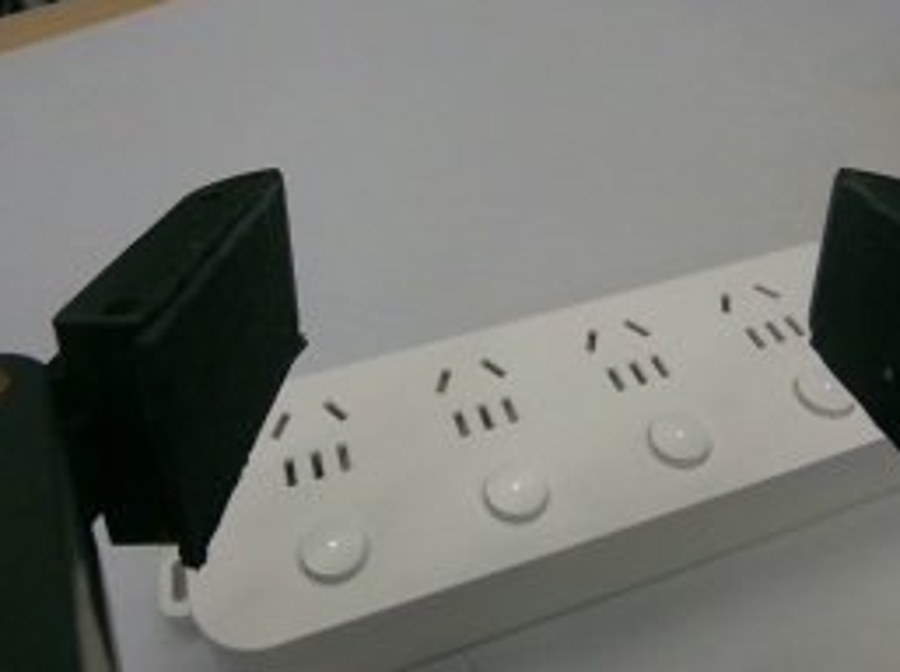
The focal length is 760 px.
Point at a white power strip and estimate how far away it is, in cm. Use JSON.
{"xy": [506, 470], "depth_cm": 17.8}
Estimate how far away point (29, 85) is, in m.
0.382
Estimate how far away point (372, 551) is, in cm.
16.4
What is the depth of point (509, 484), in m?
0.175
